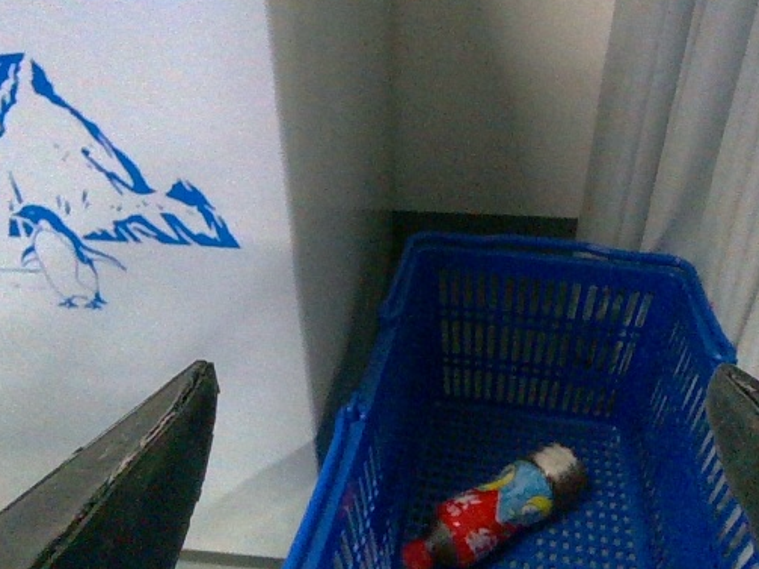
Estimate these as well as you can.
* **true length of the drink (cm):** 22.1
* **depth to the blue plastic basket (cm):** 71.3
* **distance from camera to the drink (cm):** 62.2
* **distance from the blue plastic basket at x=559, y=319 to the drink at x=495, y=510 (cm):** 22.8
